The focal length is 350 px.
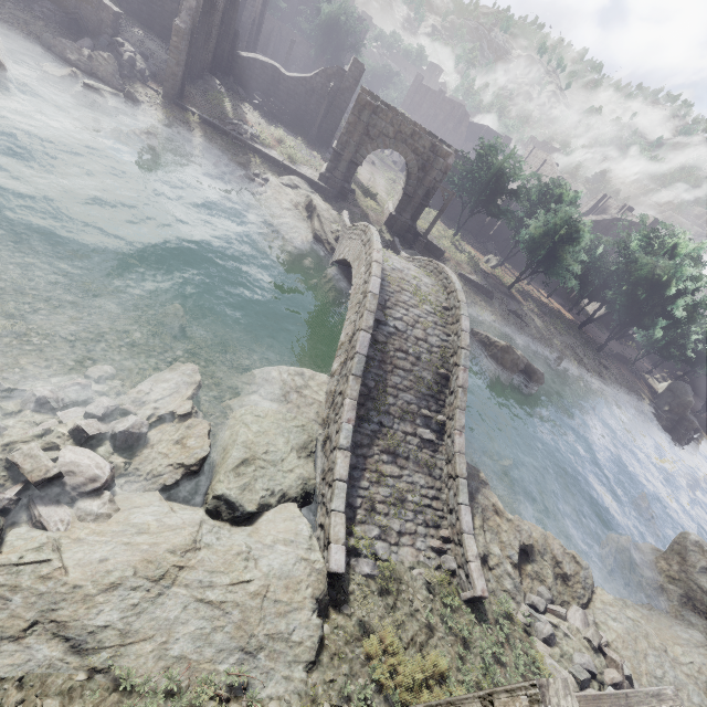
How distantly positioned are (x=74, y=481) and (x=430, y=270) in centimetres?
1483

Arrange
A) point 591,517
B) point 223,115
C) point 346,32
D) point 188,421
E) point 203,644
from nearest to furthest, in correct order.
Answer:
point 203,644
point 188,421
point 591,517
point 223,115
point 346,32

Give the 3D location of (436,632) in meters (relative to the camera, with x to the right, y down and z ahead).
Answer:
(1.74, 5.83, 7.39)

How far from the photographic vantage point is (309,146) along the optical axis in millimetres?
29531

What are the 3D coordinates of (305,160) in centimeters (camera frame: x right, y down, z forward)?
(-357, -1432, 2627)

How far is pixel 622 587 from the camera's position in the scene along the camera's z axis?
48.5 ft

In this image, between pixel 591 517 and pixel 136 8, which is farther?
pixel 136 8

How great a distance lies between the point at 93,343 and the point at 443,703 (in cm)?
1089

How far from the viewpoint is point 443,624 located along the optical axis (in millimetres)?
7609

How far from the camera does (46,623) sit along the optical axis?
4.77 metres

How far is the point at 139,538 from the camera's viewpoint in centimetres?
594

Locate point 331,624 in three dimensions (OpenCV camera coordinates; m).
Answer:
(-0.40, 5.07, 6.61)

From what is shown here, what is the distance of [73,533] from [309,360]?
30.5 ft

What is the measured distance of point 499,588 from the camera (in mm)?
9695

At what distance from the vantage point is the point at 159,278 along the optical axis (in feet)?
43.8

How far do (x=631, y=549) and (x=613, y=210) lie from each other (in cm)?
5220

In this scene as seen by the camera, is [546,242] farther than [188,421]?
Yes

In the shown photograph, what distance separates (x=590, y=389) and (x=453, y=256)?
17.0 metres

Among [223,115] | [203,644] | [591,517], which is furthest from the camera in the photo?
[223,115]

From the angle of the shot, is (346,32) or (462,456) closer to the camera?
(462,456)

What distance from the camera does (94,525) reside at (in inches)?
237

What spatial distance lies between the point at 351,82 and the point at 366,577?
35570 mm

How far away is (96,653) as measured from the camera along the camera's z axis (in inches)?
189
